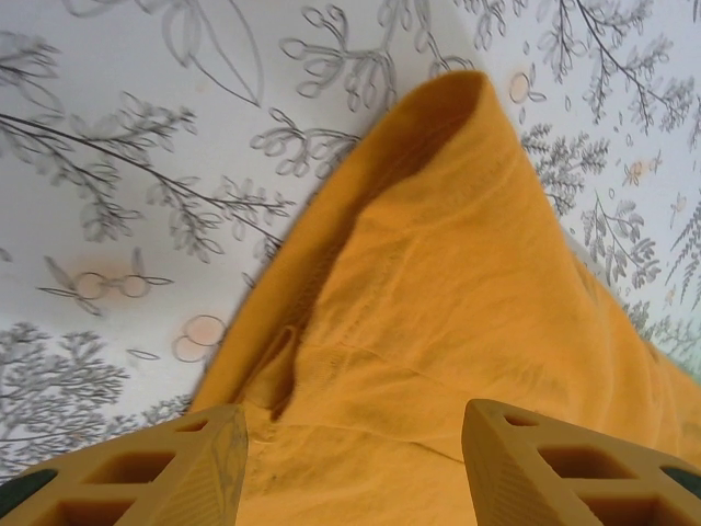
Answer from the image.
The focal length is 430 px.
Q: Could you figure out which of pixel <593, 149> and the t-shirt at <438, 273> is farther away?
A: pixel <593, 149>
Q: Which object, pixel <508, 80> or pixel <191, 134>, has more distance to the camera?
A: pixel <508, 80>
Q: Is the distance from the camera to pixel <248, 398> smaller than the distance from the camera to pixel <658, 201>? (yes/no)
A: yes
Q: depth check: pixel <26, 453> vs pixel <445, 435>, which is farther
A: pixel <445, 435>
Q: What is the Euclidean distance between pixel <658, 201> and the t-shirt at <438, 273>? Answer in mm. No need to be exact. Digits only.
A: 158
